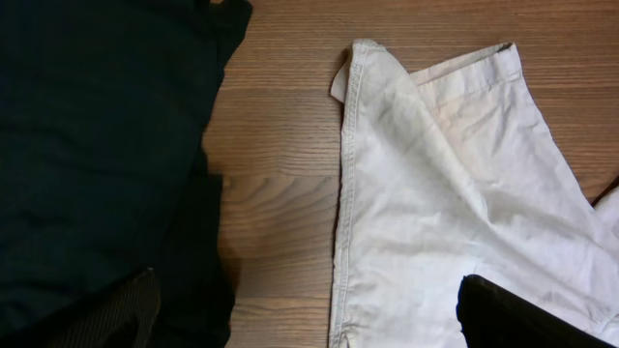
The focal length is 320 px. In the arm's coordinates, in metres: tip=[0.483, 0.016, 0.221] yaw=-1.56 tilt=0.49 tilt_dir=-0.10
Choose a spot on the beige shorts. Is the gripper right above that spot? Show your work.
Beige shorts: at (465, 204)
Where the gripper would land: (297, 214)
Gap right in the picture ≈ 0.177 m
Gap up in the picture ≈ 0.011 m
Picture right, in the arm's axes = (cos(yaw), sin(yaw)) = (cos(-1.56), sin(-1.56)) = (0.011, -1.000)
Picture up, in the arm's axes = (-sin(yaw), cos(yaw)) = (1.000, 0.011)
Move = gap right × picture right + gap up × picture up = 0.177 × (0.011, -1.000) + 0.011 × (1.000, 0.011) = (0.013, -0.177) m
Target = tip + move = (0.483, 0.016) + (0.013, -0.177) = (0.496, -0.161) m
Distance to move = √(0.013² + (-0.177)²) = 0.177 m
Lined up (within 0.02 m)? 0.177 ≥ 0.02, so no
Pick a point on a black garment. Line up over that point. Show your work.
Black garment: at (112, 63)
Where the gripper would land: (297, 214)
Gap right in the picture ≈ -0.171 m
Gap up in the picture ≈ 0.142 m
Picture right, in the arm's axes = (cos(yaw), sin(yaw)) = (cos(-1.56), sin(-1.56)) = (0.011, -1.000)
Picture up, in the arm's axes = (-sin(yaw), cos(yaw)) = (1.000, 0.011)
Move = gap right × picture right + gap up × picture up = -0.171 × (0.011, -1.000) + 0.142 × (1.000, 0.011) = (0.140, 0.173) m
Target = tip + move = (0.483, 0.016) + (0.140, 0.173) = (0.623, 0.189) m
Distance to move = √(0.140² + 0.173²) = 0.223 m
Lined up before moving (within 0.02 m)? 0.223 ≥ 0.02, so no
